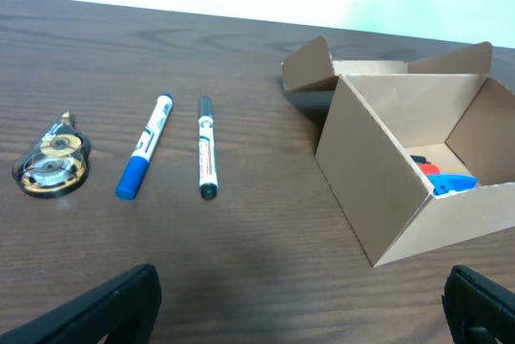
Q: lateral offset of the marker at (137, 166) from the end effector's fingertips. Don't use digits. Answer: left: five inches
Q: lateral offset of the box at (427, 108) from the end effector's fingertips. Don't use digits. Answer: right: six inches
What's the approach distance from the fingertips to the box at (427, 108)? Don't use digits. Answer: ten inches
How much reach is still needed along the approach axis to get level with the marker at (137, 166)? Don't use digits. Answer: seven inches
